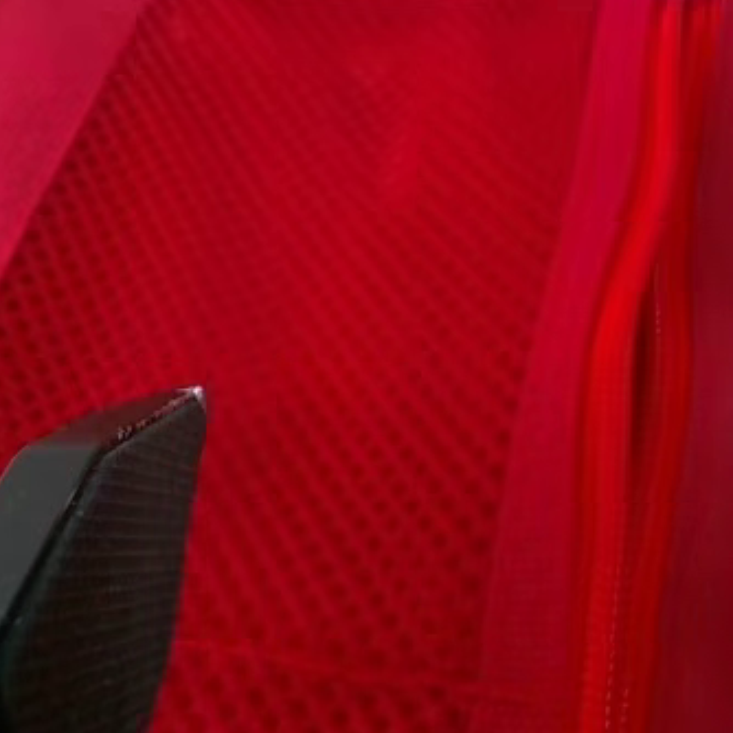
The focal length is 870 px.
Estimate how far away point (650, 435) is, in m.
0.114
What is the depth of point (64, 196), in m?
0.155
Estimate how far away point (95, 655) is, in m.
0.068
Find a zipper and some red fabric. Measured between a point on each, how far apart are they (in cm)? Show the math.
Zipper: at (639, 358), depth ≈ 12.1 cm
Red fabric: at (325, 194), depth ≈ 14.8 cm
Offset across the image ≈ 5.4 cm
Depth offset = 14.8 - 12.1 = 2.7 cm
Distance = sqrt(offset across the image^2 + depth offset^2) = sqrt(5.4^2 + 2.7^2) = 6.0 cm
